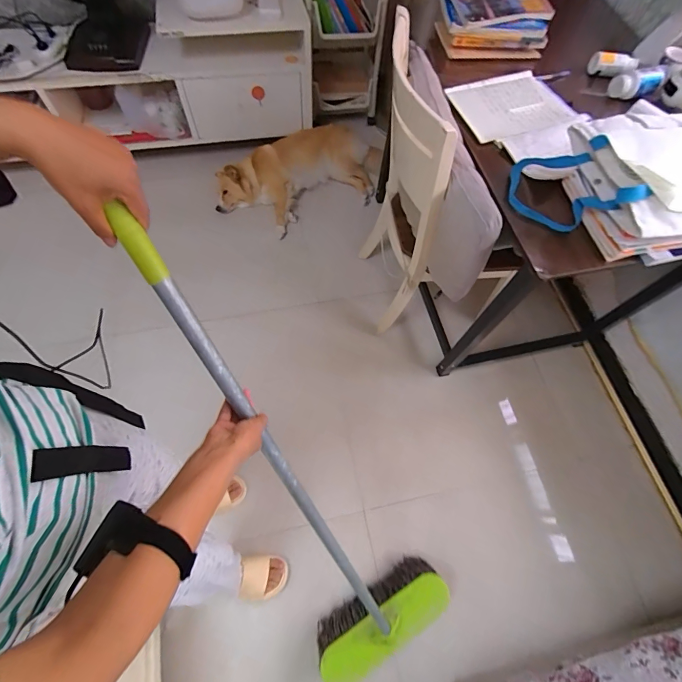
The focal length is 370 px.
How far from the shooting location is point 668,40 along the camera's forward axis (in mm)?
896

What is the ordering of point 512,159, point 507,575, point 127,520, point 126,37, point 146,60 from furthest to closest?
1. point 126,37
2. point 146,60
3. point 507,575
4. point 512,159
5. point 127,520

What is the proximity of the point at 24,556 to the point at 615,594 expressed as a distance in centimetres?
157.4

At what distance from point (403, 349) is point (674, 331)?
2.666 feet

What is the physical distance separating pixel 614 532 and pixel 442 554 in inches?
21.59

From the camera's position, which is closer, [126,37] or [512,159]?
[512,159]

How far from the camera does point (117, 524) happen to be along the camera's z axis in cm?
38.1

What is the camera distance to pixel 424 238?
101.0cm

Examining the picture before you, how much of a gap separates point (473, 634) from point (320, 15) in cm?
231.0

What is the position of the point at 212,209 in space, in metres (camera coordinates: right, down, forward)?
(-0.575, -0.585, 1.648)

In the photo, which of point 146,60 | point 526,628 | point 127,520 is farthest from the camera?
point 146,60

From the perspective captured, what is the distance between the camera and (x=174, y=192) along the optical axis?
162.4 centimetres

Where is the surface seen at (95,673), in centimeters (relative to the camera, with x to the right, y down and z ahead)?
(-17.0, 23.0, 25.6)

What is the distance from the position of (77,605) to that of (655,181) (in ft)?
3.04

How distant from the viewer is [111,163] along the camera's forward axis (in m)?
0.36

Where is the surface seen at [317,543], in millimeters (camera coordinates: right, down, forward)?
(-72, 621, 1134)

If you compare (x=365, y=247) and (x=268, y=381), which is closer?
(x=268, y=381)

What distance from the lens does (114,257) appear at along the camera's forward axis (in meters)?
1.27

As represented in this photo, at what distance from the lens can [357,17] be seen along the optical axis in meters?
1.59

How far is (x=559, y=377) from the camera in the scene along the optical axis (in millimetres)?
1349

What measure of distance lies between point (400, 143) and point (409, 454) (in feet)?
2.89

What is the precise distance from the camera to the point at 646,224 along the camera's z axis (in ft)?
2.05

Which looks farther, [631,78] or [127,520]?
[631,78]
